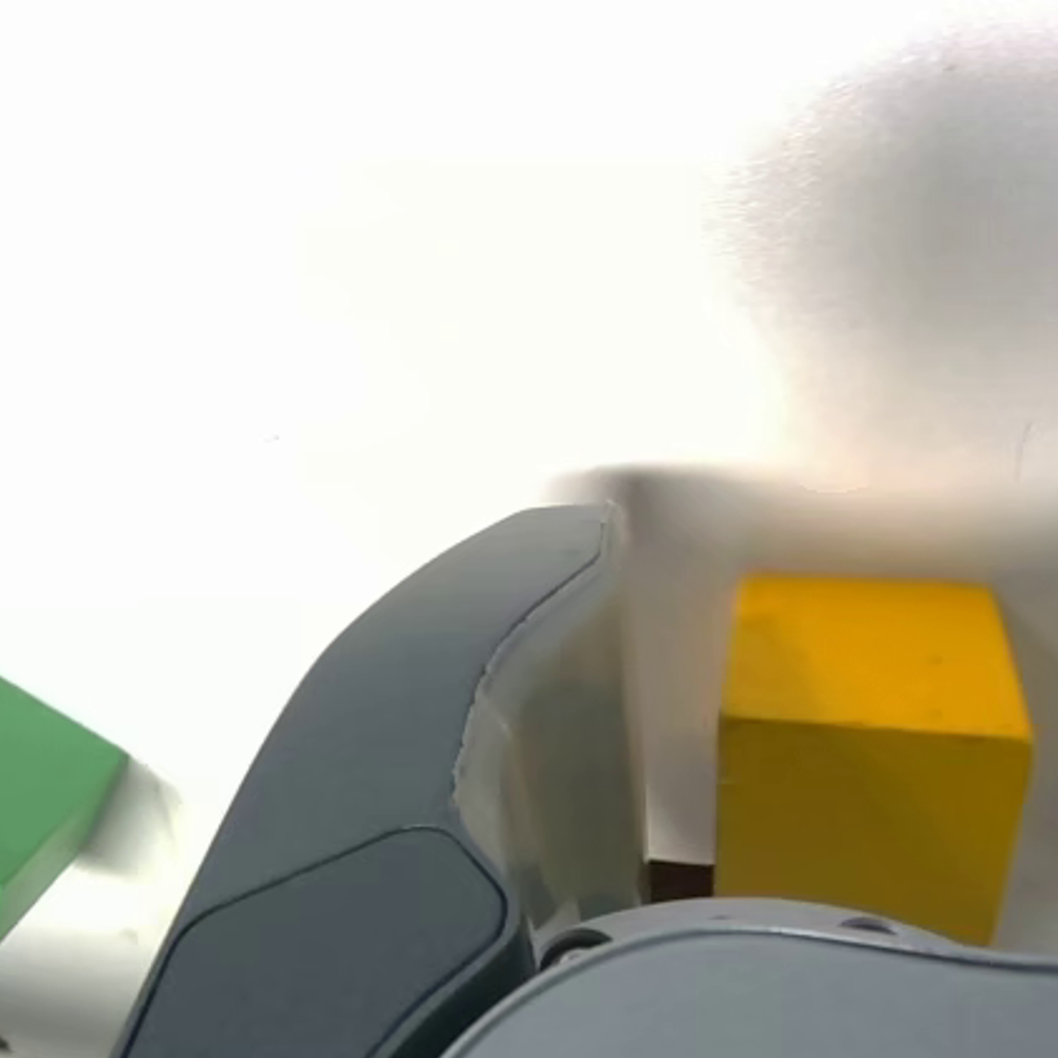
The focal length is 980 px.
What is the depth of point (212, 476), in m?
0.173
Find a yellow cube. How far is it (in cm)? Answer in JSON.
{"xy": [875, 714], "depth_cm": 12.9}
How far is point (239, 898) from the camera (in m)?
0.072
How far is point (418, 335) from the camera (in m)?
0.153
